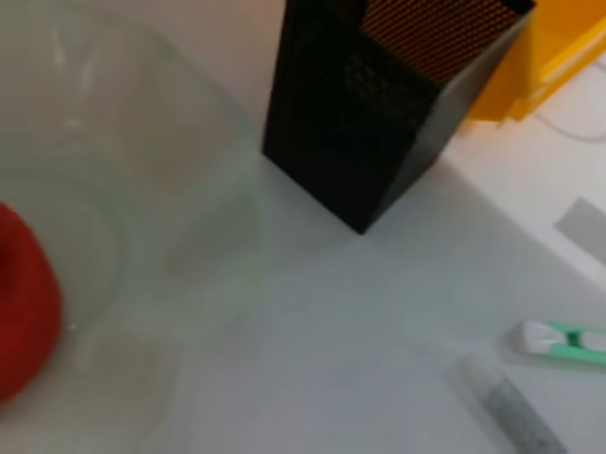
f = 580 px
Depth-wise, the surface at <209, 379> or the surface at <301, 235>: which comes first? The surface at <209, 379> is closest.
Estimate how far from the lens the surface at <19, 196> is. 27.0 cm or so.
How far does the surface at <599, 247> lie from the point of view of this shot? 30.9 cm from the camera.
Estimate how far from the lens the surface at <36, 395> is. Approximately 23.0 cm.
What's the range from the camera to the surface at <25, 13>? Estimated at 25.9 cm.
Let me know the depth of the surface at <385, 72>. About 20.7 cm from the camera.
